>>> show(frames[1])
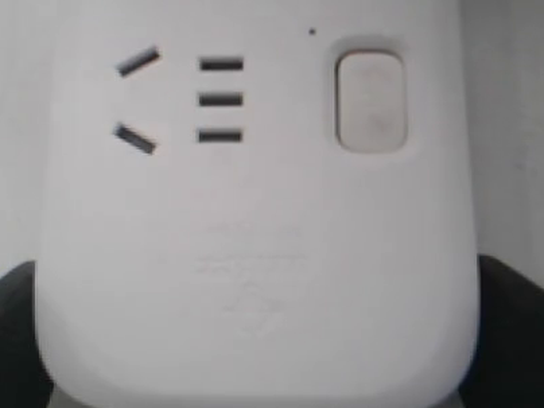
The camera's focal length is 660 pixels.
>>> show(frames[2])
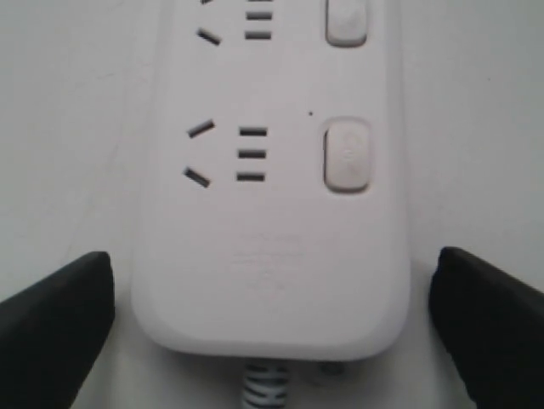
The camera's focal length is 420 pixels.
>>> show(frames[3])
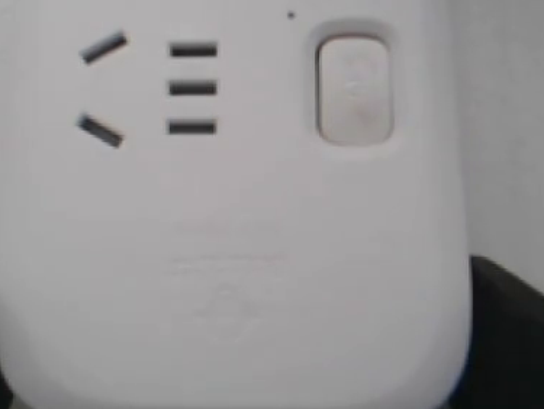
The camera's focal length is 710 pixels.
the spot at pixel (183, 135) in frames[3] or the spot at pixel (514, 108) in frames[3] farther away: the spot at pixel (514, 108) in frames[3]
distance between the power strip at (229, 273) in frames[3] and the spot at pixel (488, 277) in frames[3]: 38 mm
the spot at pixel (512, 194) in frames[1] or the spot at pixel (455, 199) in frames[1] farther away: the spot at pixel (512, 194) in frames[1]
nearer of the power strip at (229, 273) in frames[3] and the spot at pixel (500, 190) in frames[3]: the power strip at (229, 273) in frames[3]
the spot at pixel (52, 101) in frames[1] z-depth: 115 mm
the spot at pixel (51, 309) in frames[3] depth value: 105 mm
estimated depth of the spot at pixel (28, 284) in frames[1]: 109 mm
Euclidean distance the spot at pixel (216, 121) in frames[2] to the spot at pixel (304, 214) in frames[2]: 35 mm
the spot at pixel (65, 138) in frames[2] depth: 146 mm
